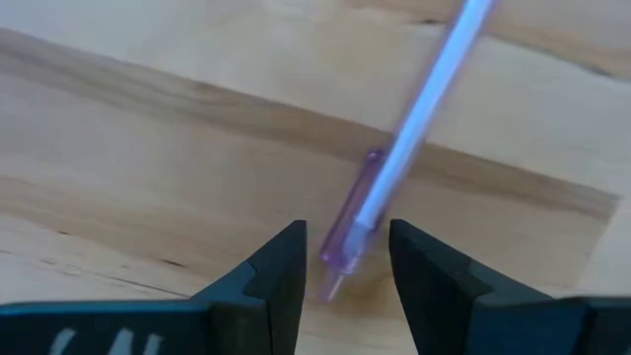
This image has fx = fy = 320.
Q: Please report the distance between the lens and point 335,248. I need it in inches. Digits only.
A: 4.5
Q: camera to point 266,255 distance pls
I need it in inches. Digits only.
A: 3.1
Q: Tell me the distance from the camera to point 230,20. I need it in inches. Digits only.
A: 3.7
Q: distance camera point 282,263
I need it in inches. Digits only.
A: 2.9
Q: I'd like to know the distance between point 315,183 and point 394,229. I need it in inches. Digits only.
A: 1.2
Q: Checking: how far is point 315,183 from my camera right now in inches? Digits only.
A: 4.3
Q: Tell me the distance from the viewpoint to point 394,229. I need it in inches. Digits only.
A: 3.9
Q: depth of point 558,122
I need it in inches. Digits only.
A: 4.2
